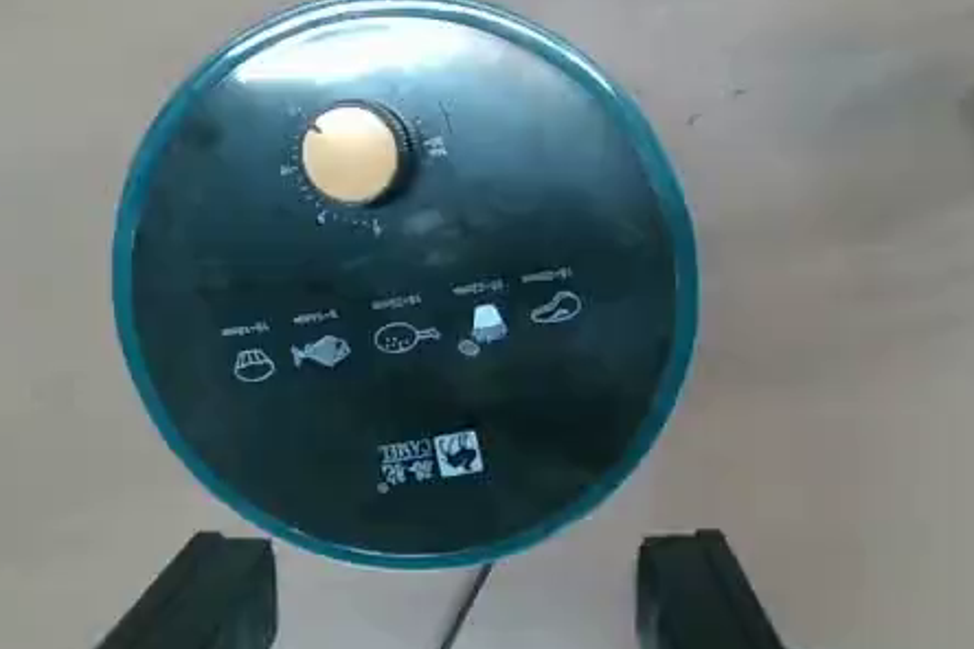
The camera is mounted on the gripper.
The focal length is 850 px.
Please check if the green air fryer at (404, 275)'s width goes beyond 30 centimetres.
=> no
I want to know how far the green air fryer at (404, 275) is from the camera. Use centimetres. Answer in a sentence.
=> The distance from the camera to the green air fryer at (404, 275) is 29.7 centimetres.
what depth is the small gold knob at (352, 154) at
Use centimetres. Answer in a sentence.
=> The estimated depth of the small gold knob at (352, 154) from the camera is 27.1 centimetres.
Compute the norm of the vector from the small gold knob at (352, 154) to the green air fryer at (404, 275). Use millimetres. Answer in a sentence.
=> The direct distance between the small gold knob at (352, 154) and the green air fryer at (404, 275) works out to 48 millimetres.
